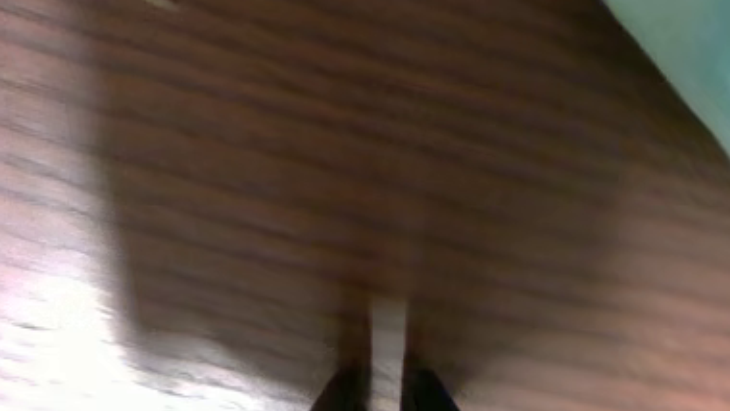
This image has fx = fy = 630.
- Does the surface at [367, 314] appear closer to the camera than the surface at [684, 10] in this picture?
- no
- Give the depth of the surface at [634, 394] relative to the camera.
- about 10.0 centimetres
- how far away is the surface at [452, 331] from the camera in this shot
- about 9.2 centimetres
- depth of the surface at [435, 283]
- about 8.8 centimetres
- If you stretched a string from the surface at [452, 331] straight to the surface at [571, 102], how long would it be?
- about 3.7 centimetres
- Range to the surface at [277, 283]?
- about 8.6 centimetres
